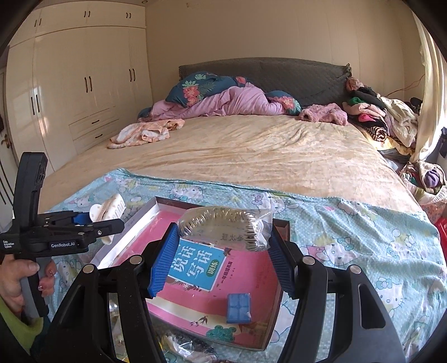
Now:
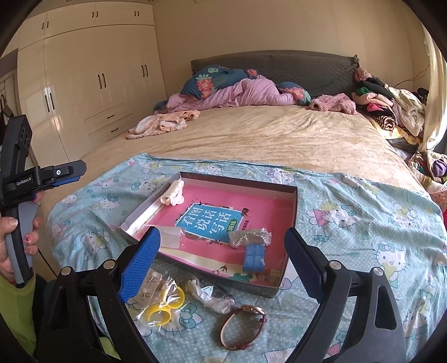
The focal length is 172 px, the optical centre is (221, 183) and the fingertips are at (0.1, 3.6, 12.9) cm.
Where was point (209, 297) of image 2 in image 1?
[188, 352]
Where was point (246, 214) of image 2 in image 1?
[229, 253]
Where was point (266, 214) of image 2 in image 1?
[252, 253]
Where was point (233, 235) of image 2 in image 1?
[214, 280]
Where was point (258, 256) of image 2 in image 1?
[243, 307]
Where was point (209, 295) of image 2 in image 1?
[188, 350]
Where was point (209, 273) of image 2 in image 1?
[186, 330]
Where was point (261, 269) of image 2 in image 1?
[247, 322]
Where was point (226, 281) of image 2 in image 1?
[206, 339]
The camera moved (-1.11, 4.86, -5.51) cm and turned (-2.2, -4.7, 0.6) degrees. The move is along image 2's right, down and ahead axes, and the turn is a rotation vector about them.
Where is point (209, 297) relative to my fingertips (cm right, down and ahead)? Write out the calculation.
Match in image 1: (188, 352)
Lens distortion: too large to triangulate
Depth ≈ 19.3 cm
Right of the camera ≈ -1.7 cm
Down from the camera ≈ 15.2 cm
Offset = (right, down, depth) - fingertips = (-1.7, 15.2, 19.3) - (0.1, 3.6, 12.9) = (-1.8, 11.6, 6.4) cm
Between the fingers? no
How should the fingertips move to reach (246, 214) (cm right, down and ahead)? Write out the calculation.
Match in image 1: (229, 253)
Lens distortion: too large to triangulate
Depth ≈ 33.9 cm
Right of the camera = (x - centre x) * depth / focal length = (246 - 221) * 33.9 / 172 = 4.9 cm
Down from the camera = (y - centre y) * depth / focal length = (214 - 183) * 33.9 / 172 = 6.1 cm
Offset = (right, down, depth) - fingertips = (4.9, 6.1, 33.9) - (0.1, 3.6, 12.9) = (4.8, 2.5, 21.0) cm
Between the fingers? no
